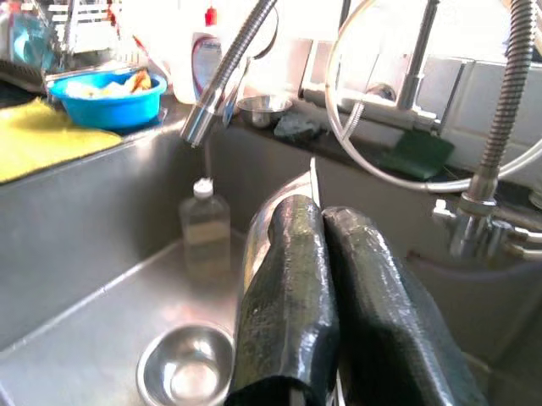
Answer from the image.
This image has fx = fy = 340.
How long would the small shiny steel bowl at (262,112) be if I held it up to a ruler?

7.9 centimeters.

